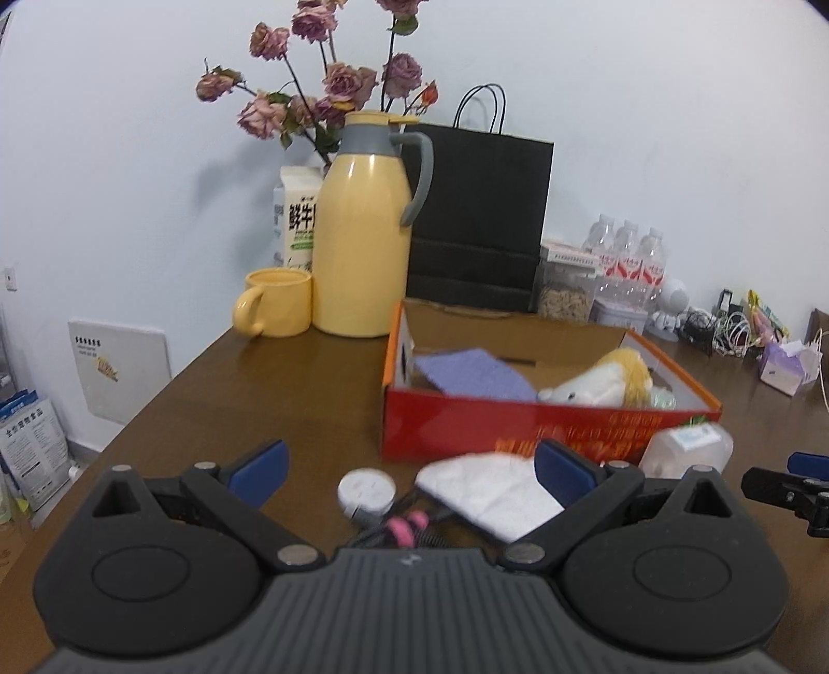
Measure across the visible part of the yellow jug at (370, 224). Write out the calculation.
Actual size ≈ 13.1 cm
Endpoints: (316, 212), (410, 233)
Size in pixels = √((410 - 316)² + (233 - 212)²) = 96 px
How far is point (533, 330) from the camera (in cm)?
49.1
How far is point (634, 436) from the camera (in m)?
0.288
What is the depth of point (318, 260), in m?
0.512
